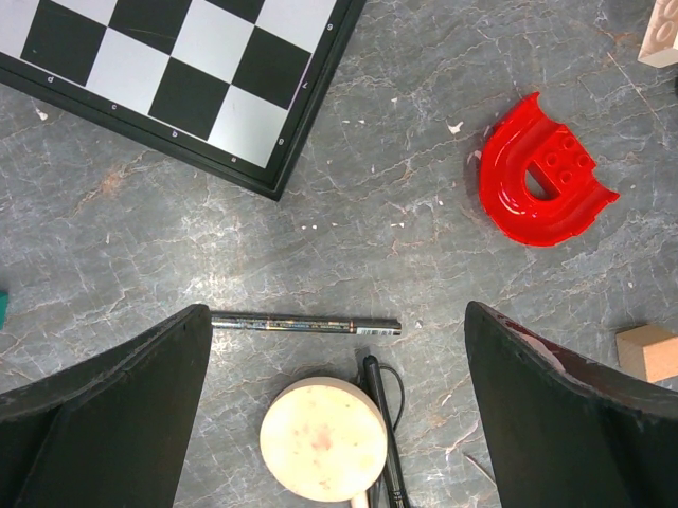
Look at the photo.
> Could you estimate how far point 642,303 is from the camera? Answer in a sentence.
Point 642,303 lies at roughly 35.0 cm from the camera.
> Could you estimate how far point 549,324 is from the camera? Answer in a sentence.
Point 549,324 lies at roughly 34.4 cm from the camera.
> Could you estimate how far point 643,455 is from the camera? Answer in a sentence.
Point 643,455 lies at roughly 6.0 cm from the camera.
